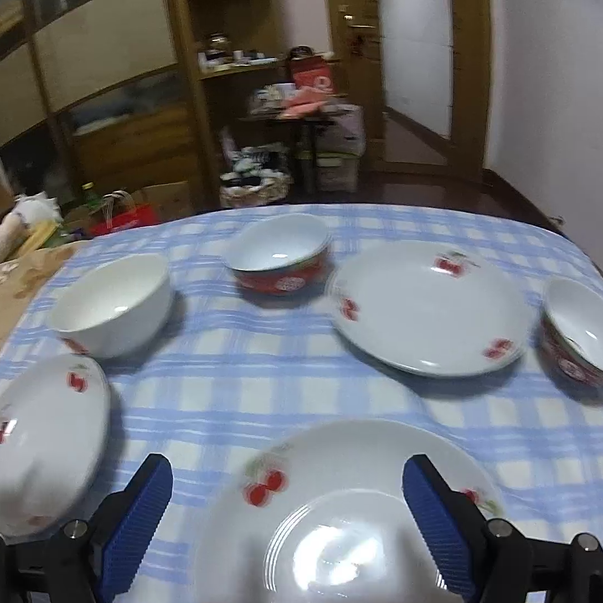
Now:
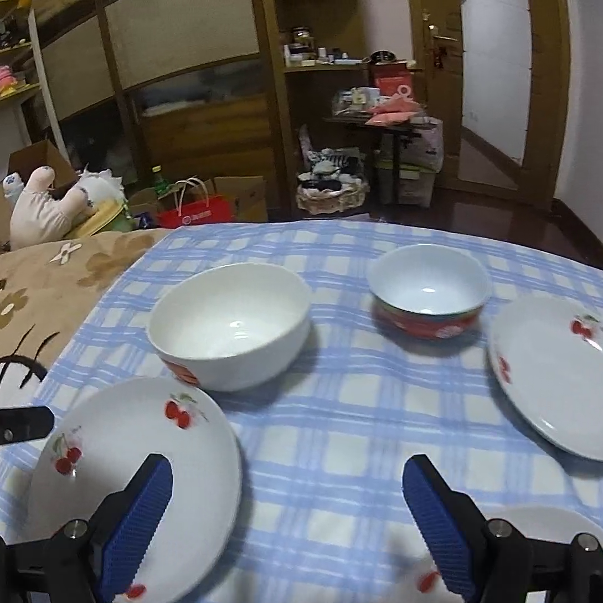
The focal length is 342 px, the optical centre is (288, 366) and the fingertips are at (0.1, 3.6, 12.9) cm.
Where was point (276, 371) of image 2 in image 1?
[146, 337]
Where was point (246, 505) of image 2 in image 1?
[117, 443]
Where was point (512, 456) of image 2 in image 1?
[348, 381]
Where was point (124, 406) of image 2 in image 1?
[37, 382]
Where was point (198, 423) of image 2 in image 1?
[90, 385]
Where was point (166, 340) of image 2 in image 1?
[64, 324]
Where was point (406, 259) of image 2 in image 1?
[263, 230]
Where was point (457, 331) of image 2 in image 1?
[300, 282]
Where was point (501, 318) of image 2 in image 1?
[350, 266]
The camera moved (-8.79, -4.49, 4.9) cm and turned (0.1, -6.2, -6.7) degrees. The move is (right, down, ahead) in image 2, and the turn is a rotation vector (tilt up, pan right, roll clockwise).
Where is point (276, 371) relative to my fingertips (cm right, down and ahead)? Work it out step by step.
Match in image 1: (146, 337)
Lens distortion: too large to triangulate
Depth: about 25.8 cm
Right of the camera = (x - centre x) * depth / focal length = (276 - 288) * 25.8 / 342 = -0.9 cm
Down from the camera = (y - centre y) * depth / focal length = (371 - 366) * 25.8 / 342 = 0.4 cm
From the fingertips = (right, down, depth) - fingertips = (-0.9, 0.4, 25.8) - (0.1, 3.6, 12.9) = (-1.0, -3.2, 12.9) cm
Between the fingers? no
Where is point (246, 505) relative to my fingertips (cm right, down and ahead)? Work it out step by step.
Match in image 1: (117, 443)
Lens distortion: too large to triangulate
Depth: about 21.7 cm
Right of the camera: about -2.9 cm
Down from the camera: about 9.4 cm
From the fingertips = (right, down, depth) - fingertips = (-2.9, 9.4, 21.7) - (0.1, 3.6, 12.9) = (-3.0, 5.8, 8.8) cm
Between the fingers? no
